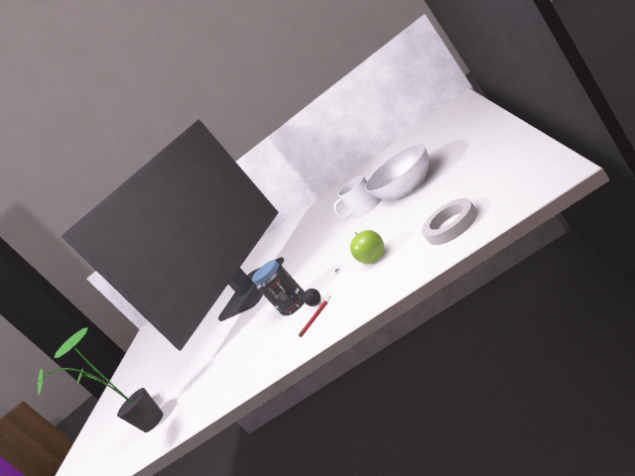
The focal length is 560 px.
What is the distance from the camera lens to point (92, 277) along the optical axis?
6.906 feet

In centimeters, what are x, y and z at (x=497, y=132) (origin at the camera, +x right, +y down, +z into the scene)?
(43.5, -25.5, 134.8)

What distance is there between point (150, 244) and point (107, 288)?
0.80 meters

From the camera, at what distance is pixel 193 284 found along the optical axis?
1487mm

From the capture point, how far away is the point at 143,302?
1.36m

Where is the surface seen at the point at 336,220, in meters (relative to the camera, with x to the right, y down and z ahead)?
(0.056, -0.050, 1.630)

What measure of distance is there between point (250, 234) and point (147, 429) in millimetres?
632

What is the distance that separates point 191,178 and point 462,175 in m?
0.77

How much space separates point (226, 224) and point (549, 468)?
1057 millimetres

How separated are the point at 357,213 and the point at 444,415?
2.250 feet

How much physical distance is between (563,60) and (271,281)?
732 millimetres

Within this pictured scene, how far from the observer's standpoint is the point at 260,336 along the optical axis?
1325 millimetres

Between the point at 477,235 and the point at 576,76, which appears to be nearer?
the point at 576,76

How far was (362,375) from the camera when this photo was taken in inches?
84.86

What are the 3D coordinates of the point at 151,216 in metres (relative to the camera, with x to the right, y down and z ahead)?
(-0.428, -0.055, 1.468)

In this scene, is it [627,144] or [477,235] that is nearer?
[627,144]

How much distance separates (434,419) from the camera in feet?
5.59

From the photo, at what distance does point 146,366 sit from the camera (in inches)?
68.38

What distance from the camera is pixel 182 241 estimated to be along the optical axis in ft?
4.96

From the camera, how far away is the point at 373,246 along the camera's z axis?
1.19 metres
